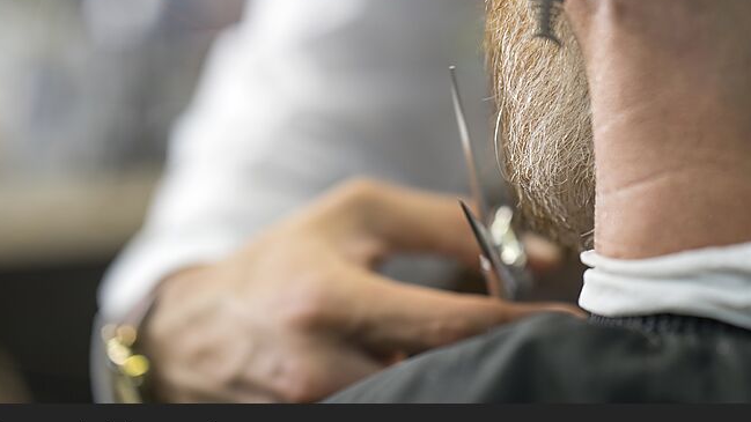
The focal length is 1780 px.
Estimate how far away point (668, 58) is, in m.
0.537
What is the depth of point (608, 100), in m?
0.550
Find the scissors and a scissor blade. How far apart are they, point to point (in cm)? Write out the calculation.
Scissors: pixel (491, 226), depth ~ 64.3 cm
Scissor blade: pixel (466, 147), depth ~ 62.8 cm
Offset across the image ~ 3.0 cm
Depth offset = 64.3 - 62.8 = 1.5 cm
Total distance = sqrt(offset across the image**2 + depth offset**2) = sqrt(3.0**2 + 1.5**2) = 3.4 cm
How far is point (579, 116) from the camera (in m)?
0.561
